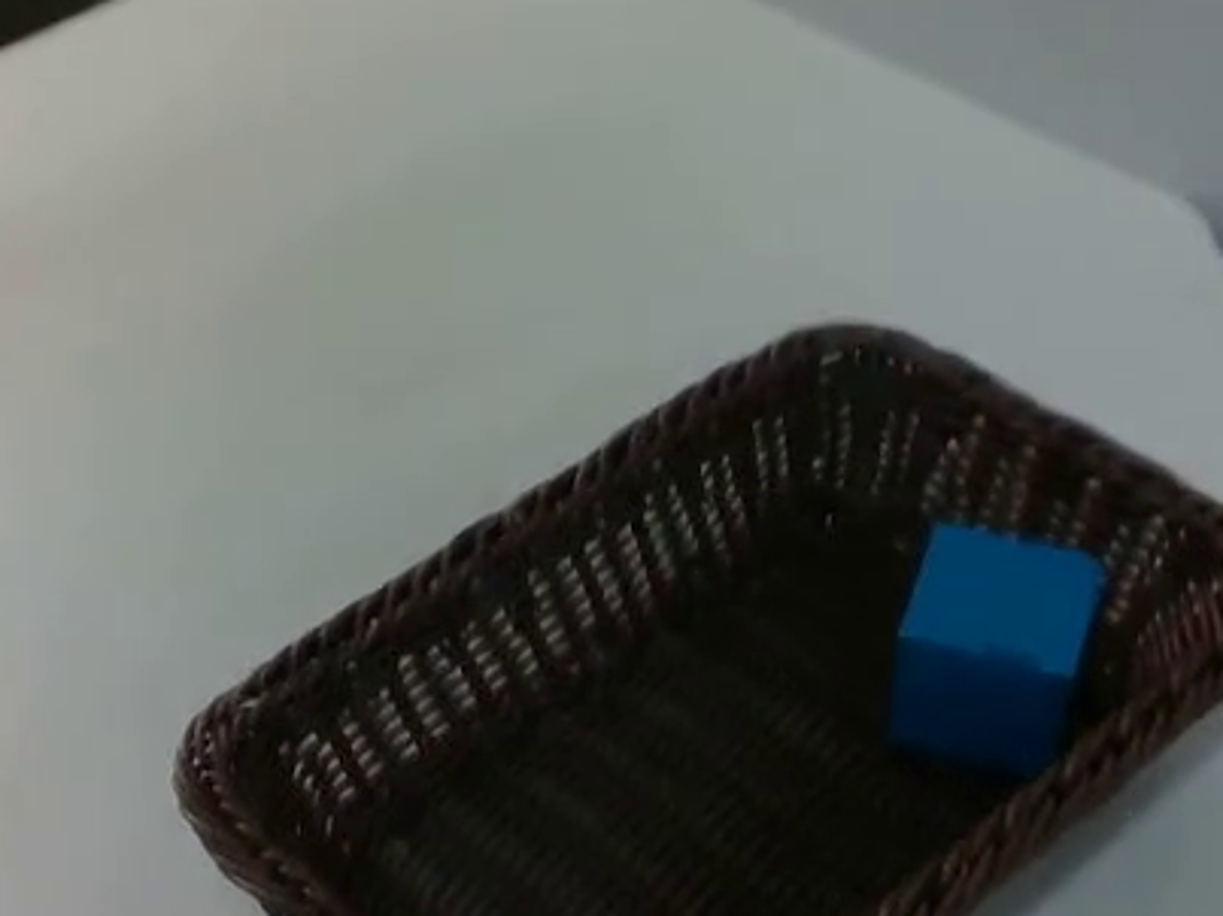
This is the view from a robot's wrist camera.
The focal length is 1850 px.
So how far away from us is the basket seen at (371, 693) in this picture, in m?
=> Looks like 0.559 metres.
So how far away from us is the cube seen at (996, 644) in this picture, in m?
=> Looks like 0.540 metres.
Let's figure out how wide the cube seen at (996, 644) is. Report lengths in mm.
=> I'd estimate 52 millimetres.
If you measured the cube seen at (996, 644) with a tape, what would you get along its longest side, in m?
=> 0.073 metres end to end.
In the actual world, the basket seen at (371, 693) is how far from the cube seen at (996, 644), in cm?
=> Straight line: 18.6 centimetres.
